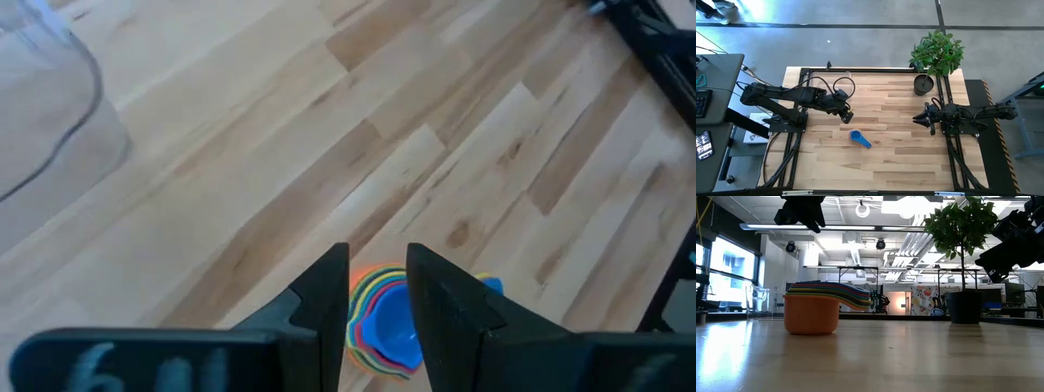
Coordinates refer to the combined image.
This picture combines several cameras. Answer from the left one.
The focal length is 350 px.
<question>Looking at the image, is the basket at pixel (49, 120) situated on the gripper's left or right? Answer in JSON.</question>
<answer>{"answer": "left"}</answer>
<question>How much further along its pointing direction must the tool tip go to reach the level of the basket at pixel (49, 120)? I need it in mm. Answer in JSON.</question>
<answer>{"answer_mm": 171}</answer>
